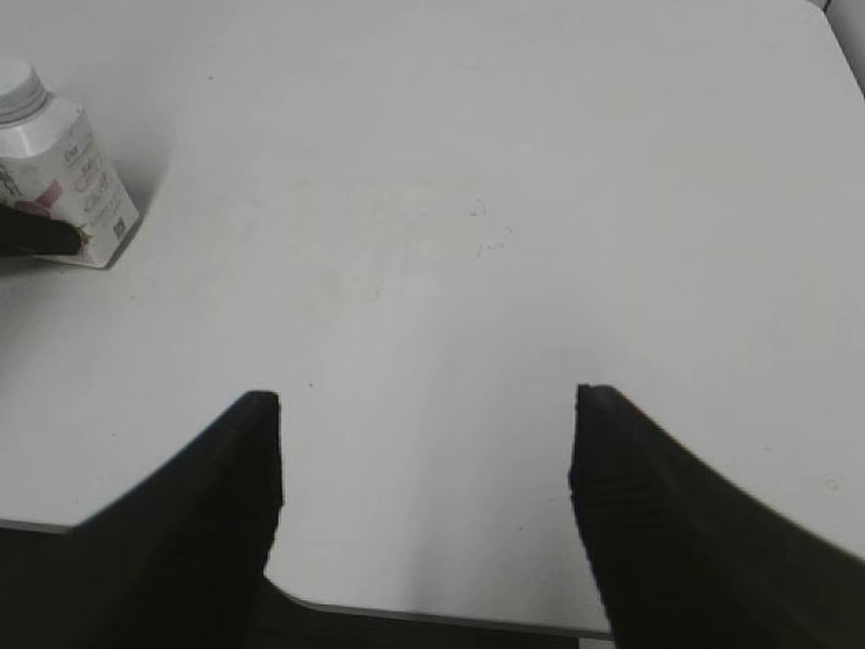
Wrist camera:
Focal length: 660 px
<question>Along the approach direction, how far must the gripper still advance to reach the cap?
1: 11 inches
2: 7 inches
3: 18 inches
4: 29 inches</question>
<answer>1</answer>
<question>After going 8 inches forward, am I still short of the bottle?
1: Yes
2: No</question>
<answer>1</answer>
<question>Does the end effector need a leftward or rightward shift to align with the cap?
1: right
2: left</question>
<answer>2</answer>
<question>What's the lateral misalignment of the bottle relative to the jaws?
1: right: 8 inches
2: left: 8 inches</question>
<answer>2</answer>
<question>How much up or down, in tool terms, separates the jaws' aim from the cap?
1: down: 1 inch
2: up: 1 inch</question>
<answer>2</answer>
